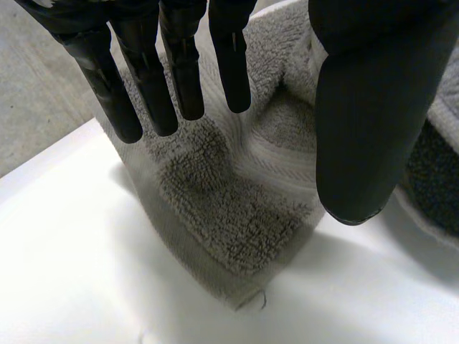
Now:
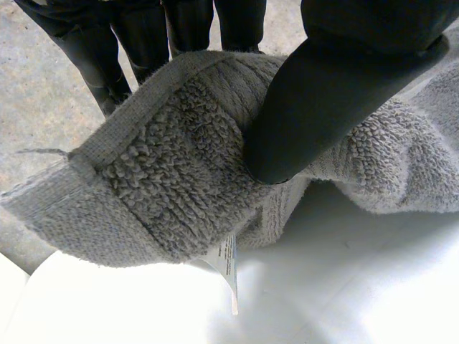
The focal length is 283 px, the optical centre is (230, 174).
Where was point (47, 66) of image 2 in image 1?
out of view
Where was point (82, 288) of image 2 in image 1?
out of view
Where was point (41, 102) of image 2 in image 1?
out of view
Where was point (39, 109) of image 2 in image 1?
out of view
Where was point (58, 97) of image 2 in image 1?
out of view
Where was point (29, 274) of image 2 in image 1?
out of view
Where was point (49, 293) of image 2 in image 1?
out of view
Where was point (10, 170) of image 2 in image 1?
out of view
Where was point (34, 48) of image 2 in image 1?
out of view
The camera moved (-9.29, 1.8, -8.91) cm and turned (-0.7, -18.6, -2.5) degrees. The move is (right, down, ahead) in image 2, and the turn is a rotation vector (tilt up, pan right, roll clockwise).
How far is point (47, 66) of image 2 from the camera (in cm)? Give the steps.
Match in image 1: out of view, so can't triangulate
Depth ≈ 54.4 cm
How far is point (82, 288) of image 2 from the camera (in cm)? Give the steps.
Match in image 1: out of view, so can't triangulate
Depth ≈ 42.0 cm
